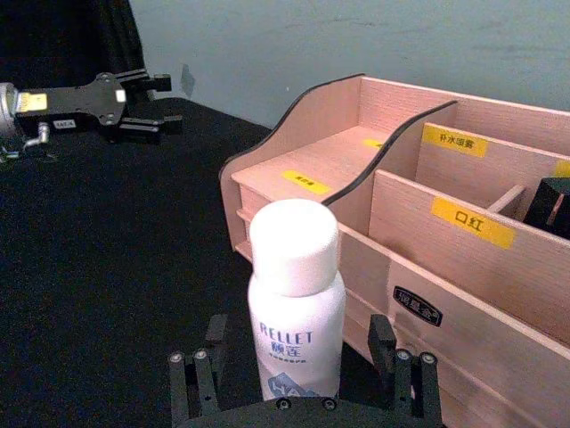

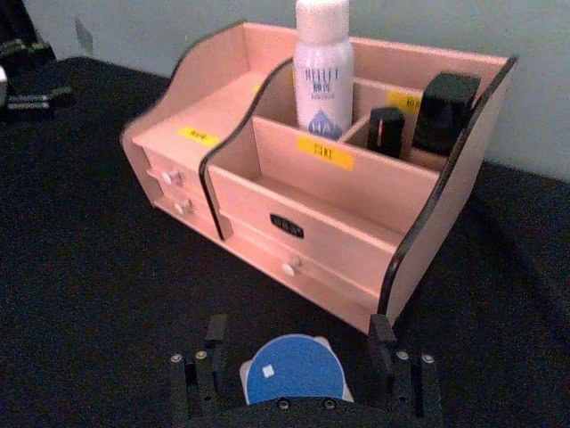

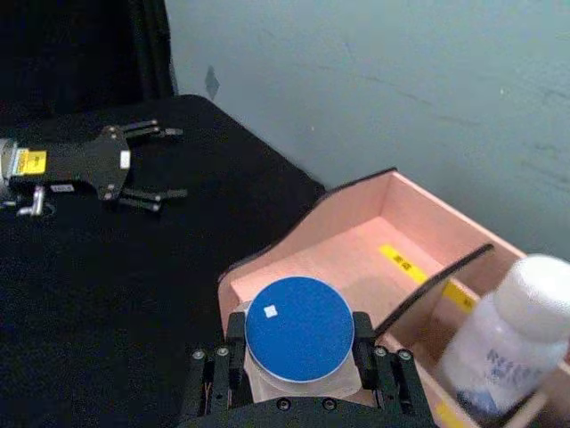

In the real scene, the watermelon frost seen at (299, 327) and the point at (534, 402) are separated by 164 millimeters, point to point.
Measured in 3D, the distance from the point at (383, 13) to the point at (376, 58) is 45 millimeters.
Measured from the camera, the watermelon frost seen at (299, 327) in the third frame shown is 150 millimeters away.
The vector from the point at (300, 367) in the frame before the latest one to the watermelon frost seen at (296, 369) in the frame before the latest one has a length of 3 millimeters.
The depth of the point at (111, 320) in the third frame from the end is 288 millimeters.
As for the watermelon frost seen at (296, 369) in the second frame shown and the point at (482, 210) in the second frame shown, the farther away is the point at (482, 210) in the second frame shown.
